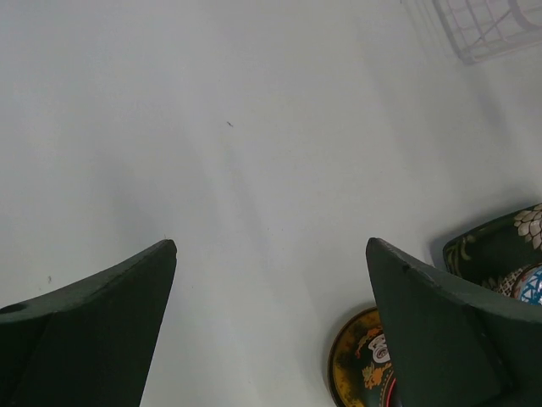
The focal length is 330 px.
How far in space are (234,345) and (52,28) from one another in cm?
45.0

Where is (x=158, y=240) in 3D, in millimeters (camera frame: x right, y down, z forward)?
(-134, 48, 394)

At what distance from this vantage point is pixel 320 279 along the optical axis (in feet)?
1.34

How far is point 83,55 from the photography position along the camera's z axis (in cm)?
41.6

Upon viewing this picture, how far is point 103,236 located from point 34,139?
0.470ft

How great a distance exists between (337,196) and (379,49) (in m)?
0.22

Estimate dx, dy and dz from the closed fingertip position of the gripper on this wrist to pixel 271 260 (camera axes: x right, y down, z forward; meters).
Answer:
(0.001, 0.056, 0.256)

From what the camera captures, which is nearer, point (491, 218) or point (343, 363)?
point (343, 363)

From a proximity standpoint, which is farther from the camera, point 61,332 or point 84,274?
point 84,274

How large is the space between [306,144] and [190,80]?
0.561 feet

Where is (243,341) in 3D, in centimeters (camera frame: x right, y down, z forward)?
(-3.3, 16.7, 38.9)

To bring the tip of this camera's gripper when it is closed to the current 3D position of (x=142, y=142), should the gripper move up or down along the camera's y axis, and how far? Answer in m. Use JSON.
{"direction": "up", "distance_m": 0.089}

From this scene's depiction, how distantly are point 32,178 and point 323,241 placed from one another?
1.168 feet

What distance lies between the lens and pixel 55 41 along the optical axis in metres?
0.41

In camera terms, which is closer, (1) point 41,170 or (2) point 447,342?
(2) point 447,342

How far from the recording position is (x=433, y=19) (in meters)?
0.48

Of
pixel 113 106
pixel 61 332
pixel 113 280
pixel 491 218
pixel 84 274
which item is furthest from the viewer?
pixel 491 218

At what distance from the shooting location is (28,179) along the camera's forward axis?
387 mm

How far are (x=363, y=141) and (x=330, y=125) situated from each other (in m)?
0.05

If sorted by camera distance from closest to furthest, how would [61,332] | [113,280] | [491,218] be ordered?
1. [61,332]
2. [113,280]
3. [491,218]

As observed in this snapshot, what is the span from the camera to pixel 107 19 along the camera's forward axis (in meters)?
0.43

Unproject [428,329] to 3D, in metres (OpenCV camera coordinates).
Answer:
(0.043, 0.036, 0.089)

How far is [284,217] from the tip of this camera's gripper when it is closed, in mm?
265

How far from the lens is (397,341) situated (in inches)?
4.40

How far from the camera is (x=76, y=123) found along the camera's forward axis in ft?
1.32

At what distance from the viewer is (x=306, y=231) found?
41.5cm

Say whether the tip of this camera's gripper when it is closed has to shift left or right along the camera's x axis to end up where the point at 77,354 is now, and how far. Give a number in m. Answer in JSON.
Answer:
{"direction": "left", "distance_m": 0.043}
